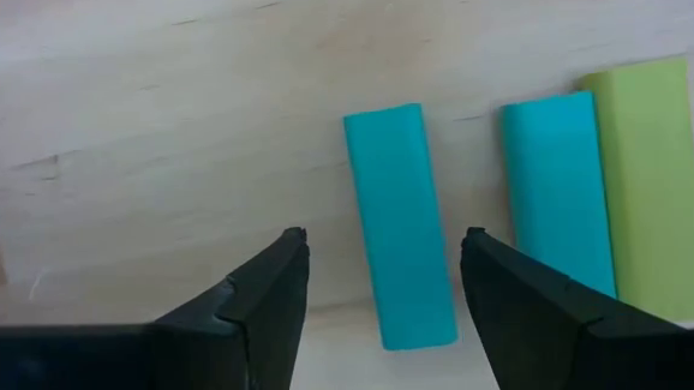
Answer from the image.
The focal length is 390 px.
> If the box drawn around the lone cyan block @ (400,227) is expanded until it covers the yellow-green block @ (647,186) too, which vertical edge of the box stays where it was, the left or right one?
left
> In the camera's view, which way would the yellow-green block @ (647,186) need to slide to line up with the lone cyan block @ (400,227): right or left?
left
